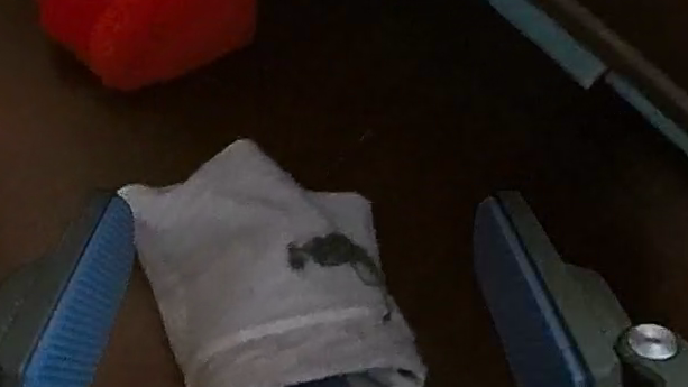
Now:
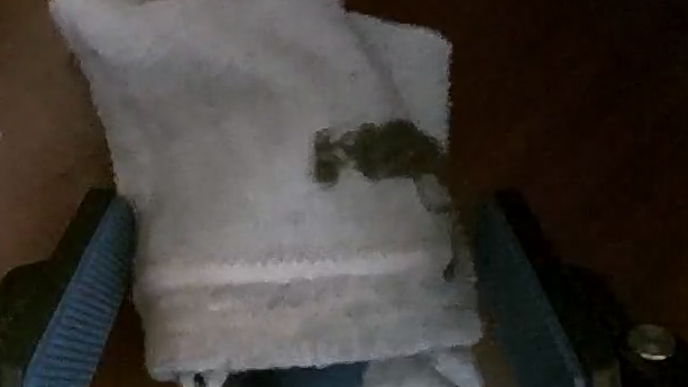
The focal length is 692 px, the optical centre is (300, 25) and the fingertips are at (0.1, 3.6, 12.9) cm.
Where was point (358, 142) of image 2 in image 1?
[313, 246]
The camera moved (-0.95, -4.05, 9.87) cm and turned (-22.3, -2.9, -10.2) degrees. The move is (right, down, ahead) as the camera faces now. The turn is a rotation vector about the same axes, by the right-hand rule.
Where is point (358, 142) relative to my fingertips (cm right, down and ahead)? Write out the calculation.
Match in image 1: (313, 246)
Lens distortion: small
With the camera's turn undone = (313, 246) rotated by (22.3, 2.9, 10.2) degrees = (333, -27)
Parallax in y = -27 - 142 = -169 px
Pixels from centre = -27 - 25 = -52 px
Depth = (focal length * move down - pixels from centre * move ahead) / parallax = (692 * (-4.05) - (-52) * 9.87) / (-169) = (-2802.6 - (-513.24)) / (-169) = -2289.36 / (-169) = 13.5 cm
Right of the camera = (x - centre x) * depth / focal length = (358 - 300) * 13.5 / 692 = 1.1 cm
Down from the camera = (y - centre y) * depth / focal length = (142 - 25) * 13.5 / 692 = 2.3 cm
Offset = (right, down, depth) - fingertips = (1.1, 2.3, 13.5) - (0.1, 3.6, 12.9) = (1.0, -1.3, 0.6) cm
Between the fingers? maybe
